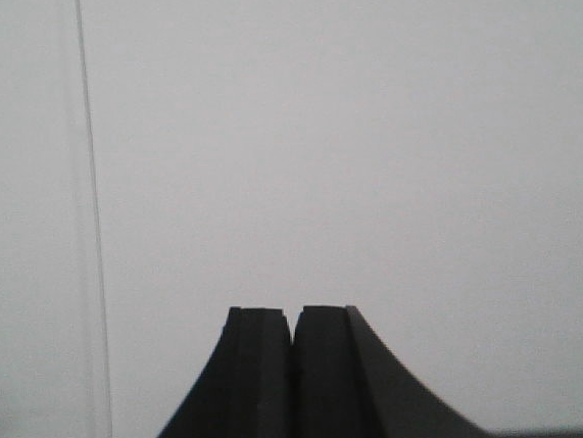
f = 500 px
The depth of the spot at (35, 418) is 95.8 cm.
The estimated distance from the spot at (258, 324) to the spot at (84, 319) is 95.1 cm.
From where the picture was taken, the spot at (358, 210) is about 92.0 cm away.
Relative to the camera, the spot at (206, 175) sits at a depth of 94.1 cm.
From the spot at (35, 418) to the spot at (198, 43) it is 77.2 cm.
